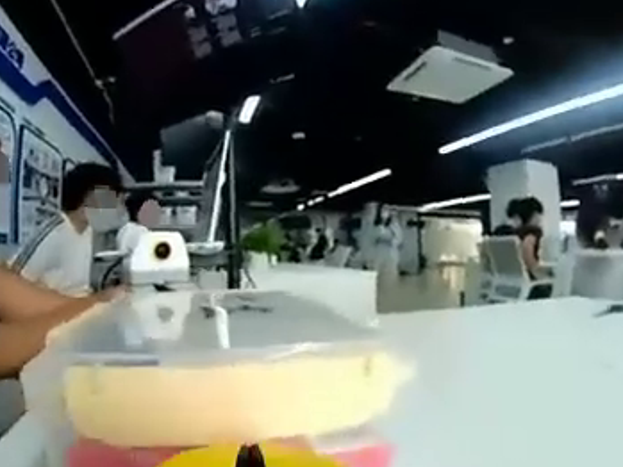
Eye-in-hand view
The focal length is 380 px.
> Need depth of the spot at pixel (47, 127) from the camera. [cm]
Close to 253.7 cm.
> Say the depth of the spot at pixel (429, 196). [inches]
Looks like 201.8 in.
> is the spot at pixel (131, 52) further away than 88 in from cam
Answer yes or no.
no
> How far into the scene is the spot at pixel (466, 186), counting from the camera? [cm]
The depth is 518.5 cm.
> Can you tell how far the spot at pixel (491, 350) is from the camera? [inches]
Roughly 18.2 in from the viewpoint.
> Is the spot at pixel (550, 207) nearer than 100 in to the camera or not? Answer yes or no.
no
